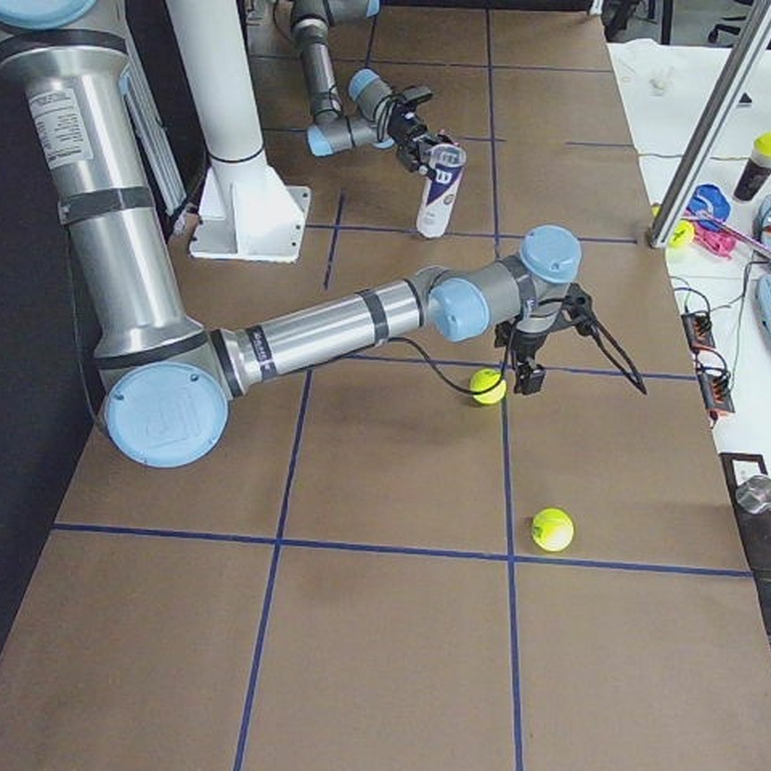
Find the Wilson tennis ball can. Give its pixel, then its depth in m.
(447, 159), 1.291 m
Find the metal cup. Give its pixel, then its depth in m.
(754, 495), 1.076 m
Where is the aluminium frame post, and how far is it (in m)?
(758, 29), 1.024 m
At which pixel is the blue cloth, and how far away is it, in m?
(709, 204), 1.670 m
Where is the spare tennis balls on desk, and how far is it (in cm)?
(681, 236), 155.2 cm
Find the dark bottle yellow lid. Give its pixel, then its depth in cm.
(770, 146), 156.0 cm
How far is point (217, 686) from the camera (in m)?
0.894
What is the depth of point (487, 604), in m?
0.960
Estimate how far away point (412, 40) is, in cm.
202.6
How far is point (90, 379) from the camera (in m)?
1.306
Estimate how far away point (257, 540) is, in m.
1.023
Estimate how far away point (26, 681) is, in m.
0.899
